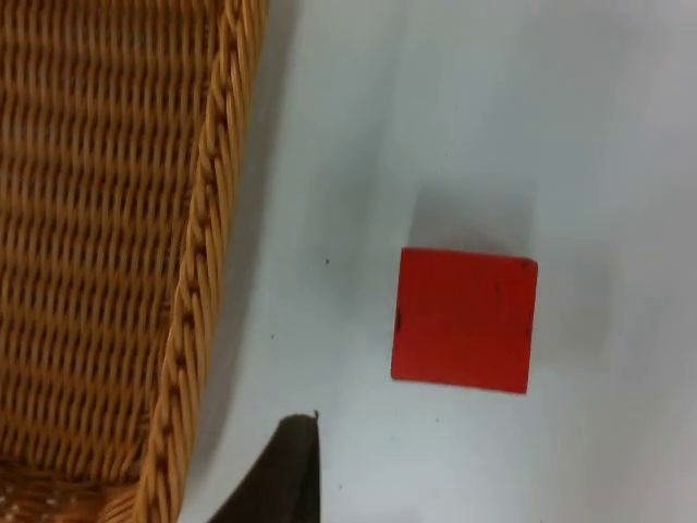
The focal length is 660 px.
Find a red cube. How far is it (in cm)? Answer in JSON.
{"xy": [465, 304], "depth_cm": 23.7}
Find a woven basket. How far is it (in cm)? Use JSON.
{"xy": [124, 93], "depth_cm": 29.1}
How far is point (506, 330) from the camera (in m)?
0.23
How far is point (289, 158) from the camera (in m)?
0.30
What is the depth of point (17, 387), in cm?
30.4
